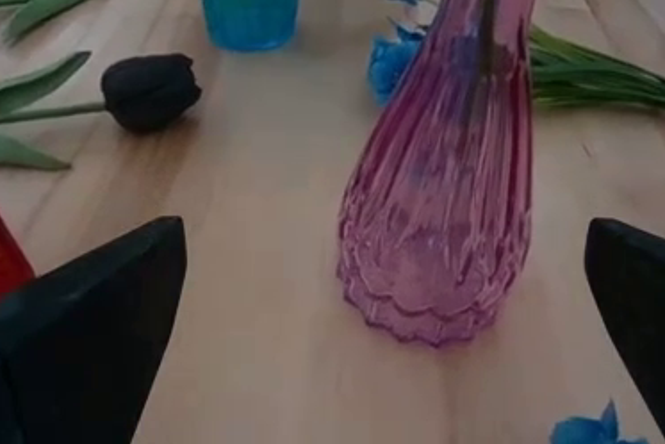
is the dark tulip bud located at column 152, row 90 over 10 centimetres wide
A: No B: Yes
Answer: A
In this picture, how far from the camera is the pink vase?
A: 8.3 centimetres B: 17.3 centimetres
Answer: B
How far away does the dark tulip bud located at column 152, row 90 sit from the point where this was shot?
A: 18.8 centimetres B: 37.9 centimetres C: 26.7 centimetres D: 13.2 centimetres
Answer: C
